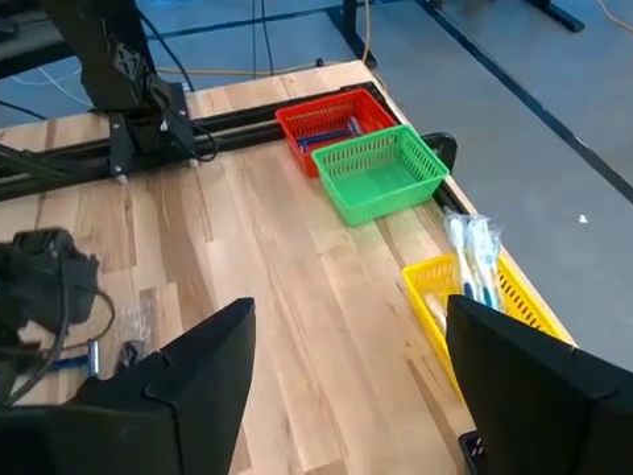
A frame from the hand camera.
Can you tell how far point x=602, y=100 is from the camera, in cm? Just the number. 217.2
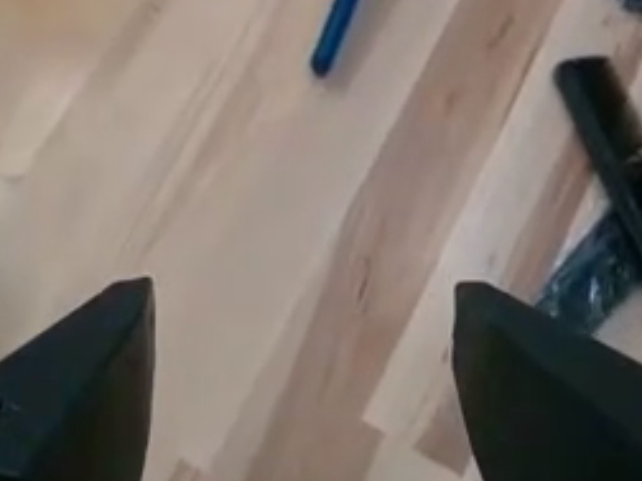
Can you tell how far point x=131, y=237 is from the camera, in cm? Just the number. 35.0
